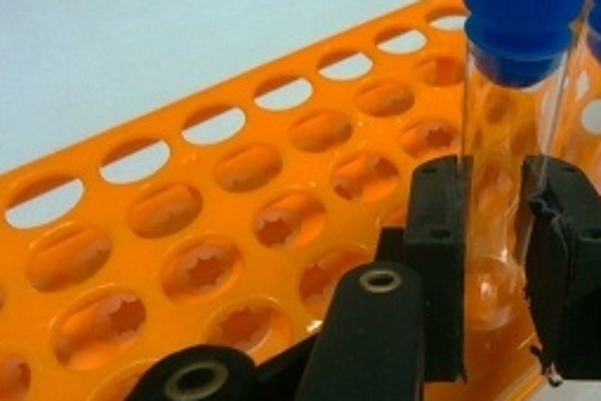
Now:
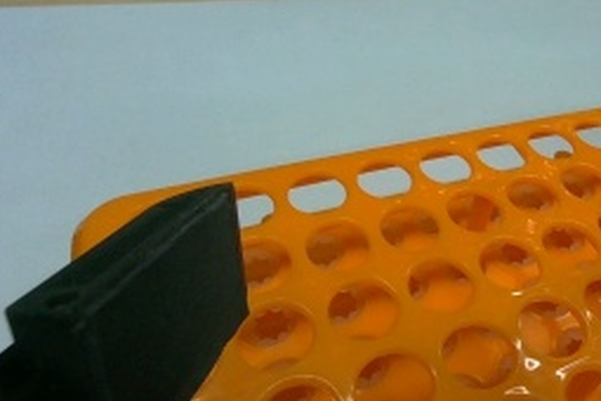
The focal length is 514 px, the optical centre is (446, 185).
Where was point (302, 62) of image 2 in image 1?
[40, 60]
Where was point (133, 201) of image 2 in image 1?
out of view
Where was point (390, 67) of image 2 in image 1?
[154, 38]
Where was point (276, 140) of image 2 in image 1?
[1, 168]
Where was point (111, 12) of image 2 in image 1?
out of view
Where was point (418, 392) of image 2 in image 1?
out of view
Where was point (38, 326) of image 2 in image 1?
on the gripper
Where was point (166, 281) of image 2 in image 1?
on the gripper
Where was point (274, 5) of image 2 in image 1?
out of view
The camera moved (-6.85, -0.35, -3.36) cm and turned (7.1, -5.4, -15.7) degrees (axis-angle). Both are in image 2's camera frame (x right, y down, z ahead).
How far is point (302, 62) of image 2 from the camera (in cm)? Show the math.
In image 1: (40, 60)
Lens distortion: small
Corrected for the turn = (40, 60) rotated by (-7.1, 5.4, 15.7) degrees = (159, 42)
Disparity in x = 159 − 302 = -143 px
Pixels from centre = 159 − 446 = -287 px
Depth = (focal length × move right − pixels from centre × move ahead) / disparity = (514 × (-6.85) − (-287) × (-3.36)) / (-143) = (-3520.9 − 964.32) / (-143) = -4485.22 / (-143) = 31.4 cm
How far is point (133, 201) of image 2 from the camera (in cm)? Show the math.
In image 1: out of view, so can't triangulate
Depth ≈ 14.9 cm
